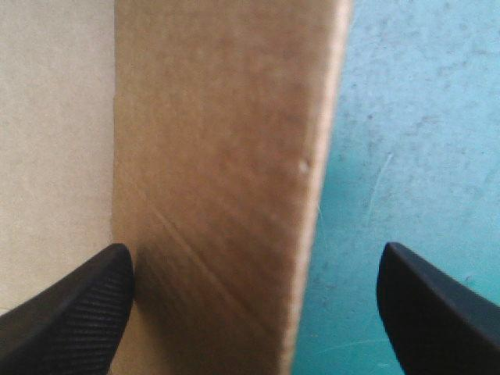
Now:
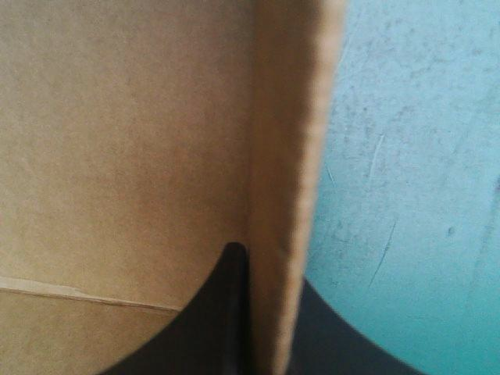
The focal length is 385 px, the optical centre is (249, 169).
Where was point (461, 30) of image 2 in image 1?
out of view
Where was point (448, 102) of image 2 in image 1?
[486, 113]
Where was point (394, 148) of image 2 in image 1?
[406, 172]
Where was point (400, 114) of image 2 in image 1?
[418, 126]
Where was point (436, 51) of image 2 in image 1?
[477, 38]
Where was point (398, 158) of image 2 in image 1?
[410, 186]
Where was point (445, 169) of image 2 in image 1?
[471, 202]
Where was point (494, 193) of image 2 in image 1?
out of view
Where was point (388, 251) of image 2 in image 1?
hidden
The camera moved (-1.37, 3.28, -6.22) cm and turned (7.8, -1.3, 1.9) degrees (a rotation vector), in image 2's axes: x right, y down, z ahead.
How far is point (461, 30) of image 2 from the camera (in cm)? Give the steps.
Same point in image 1: out of view, so can't triangulate
Depth by eye ≈ 21.5 cm
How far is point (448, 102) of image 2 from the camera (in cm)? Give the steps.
Same point in image 1: (486, 113)
Lens distortion: small
Without the rotation = (486, 113) rotated by (-7.8, 1.3, -1.9) degrees = (494, 157)
Shift in y = 157 - 102 = 55 px
Pixels from centre = 157 - 169 = -12 px
Depth = (focal length × move down - pixels from centre × move ahead) / shift = (385 × 3.28 - (-12) × (-6.22)) / 55 = (1262.8 - 74.64) / 55 = 1188.16 / 55 = 21.6 cm
